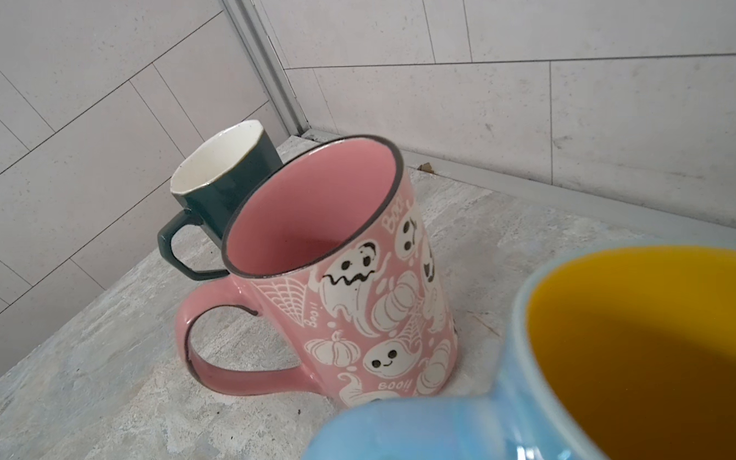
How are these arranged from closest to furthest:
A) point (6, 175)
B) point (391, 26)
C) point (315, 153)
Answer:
point (315, 153), point (391, 26), point (6, 175)

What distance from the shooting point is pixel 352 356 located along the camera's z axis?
6.35 inches

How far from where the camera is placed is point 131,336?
0.350m

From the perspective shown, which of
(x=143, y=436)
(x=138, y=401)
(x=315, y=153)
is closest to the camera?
(x=315, y=153)

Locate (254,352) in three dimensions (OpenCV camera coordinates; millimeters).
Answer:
(-90, 91, 274)

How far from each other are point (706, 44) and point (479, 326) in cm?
16.3

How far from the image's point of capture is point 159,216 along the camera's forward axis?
0.530m

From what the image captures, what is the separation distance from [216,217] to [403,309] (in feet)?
0.540

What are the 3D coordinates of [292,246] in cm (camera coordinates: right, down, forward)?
(-4.3, 0.9, 20.1)

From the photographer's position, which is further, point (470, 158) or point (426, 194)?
point (470, 158)

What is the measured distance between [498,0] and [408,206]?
0.189 m

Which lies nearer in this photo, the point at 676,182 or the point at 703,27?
the point at 703,27

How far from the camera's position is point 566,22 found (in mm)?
253

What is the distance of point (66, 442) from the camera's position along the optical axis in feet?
0.890

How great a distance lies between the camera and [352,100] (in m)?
0.473

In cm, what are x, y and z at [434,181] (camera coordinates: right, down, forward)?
(5.5, -3.7, 34.7)

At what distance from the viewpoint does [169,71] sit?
1.617 feet

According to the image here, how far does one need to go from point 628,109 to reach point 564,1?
70 mm

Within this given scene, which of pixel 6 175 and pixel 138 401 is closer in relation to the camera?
pixel 138 401

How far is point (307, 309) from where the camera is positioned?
143 mm

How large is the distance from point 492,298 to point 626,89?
0.134 m

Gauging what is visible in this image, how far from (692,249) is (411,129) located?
34.4 cm

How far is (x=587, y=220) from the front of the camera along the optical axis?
0.848 ft
